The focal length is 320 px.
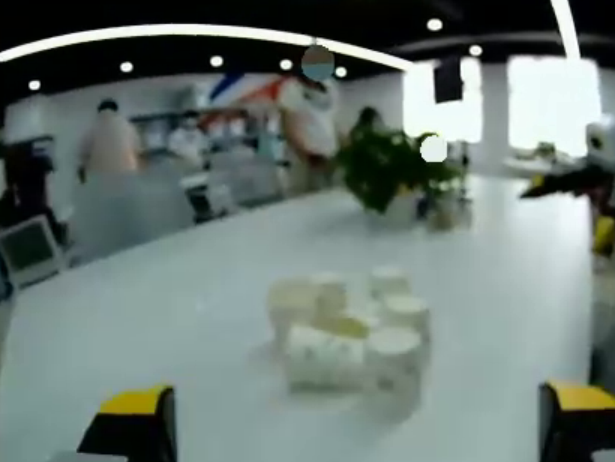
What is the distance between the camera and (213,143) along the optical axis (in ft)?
15.70

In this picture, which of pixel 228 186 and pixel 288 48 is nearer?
pixel 228 186

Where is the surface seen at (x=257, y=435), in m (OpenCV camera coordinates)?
(-0.058, 0.205, 0.274)

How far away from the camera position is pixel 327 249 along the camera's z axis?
778 millimetres

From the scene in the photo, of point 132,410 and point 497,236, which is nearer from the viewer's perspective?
point 132,410

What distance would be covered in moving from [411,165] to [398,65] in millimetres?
5225

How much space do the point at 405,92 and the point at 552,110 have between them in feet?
8.53

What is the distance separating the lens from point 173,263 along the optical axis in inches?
31.73

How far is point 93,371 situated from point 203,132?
489.8 cm

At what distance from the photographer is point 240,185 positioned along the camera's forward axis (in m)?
2.64

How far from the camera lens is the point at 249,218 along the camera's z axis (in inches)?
47.59

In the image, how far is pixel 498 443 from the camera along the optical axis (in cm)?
21.1

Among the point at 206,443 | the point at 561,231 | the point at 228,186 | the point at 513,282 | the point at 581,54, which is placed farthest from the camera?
the point at 581,54

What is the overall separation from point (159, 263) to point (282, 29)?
4.28m

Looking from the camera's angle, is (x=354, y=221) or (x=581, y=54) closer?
(x=354, y=221)

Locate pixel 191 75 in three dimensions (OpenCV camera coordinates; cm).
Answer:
(-196.1, -253.4, 454.7)

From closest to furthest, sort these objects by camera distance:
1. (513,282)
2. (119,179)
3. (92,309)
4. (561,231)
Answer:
(513,282), (92,309), (561,231), (119,179)

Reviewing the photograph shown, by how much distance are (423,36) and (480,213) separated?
14.718 feet

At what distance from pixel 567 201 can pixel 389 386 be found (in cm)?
142.5

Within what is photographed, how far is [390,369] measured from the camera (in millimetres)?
263

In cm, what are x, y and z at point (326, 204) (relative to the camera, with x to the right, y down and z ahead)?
(7.6, -10.7, 130.2)

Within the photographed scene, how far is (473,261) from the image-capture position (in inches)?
24.23

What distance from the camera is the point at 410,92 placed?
5.11m
